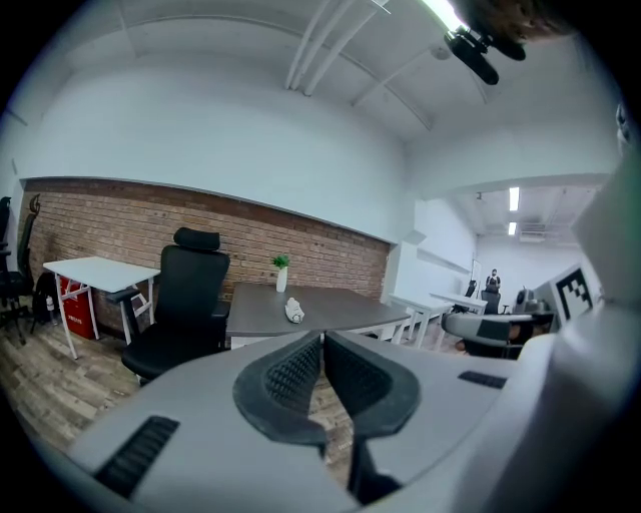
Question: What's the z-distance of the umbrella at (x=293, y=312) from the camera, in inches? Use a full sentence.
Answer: The umbrella at (x=293, y=312) is at a depth of 26.7 inches.

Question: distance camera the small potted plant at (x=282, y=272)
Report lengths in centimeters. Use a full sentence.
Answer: The estimated depth of the small potted plant at (x=282, y=272) from the camera is 113.8 centimeters.

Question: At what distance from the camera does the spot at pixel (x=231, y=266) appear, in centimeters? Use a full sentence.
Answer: The camera sees the spot at pixel (x=231, y=266) at a depth of 116.3 centimeters.

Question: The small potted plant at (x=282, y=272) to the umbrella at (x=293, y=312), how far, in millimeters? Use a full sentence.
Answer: distance from the small potted plant at (x=282, y=272) to the umbrella at (x=293, y=312) is roughly 507 millimeters

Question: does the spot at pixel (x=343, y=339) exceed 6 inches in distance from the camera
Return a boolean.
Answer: False

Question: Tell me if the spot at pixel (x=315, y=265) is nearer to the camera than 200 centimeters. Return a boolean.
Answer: True

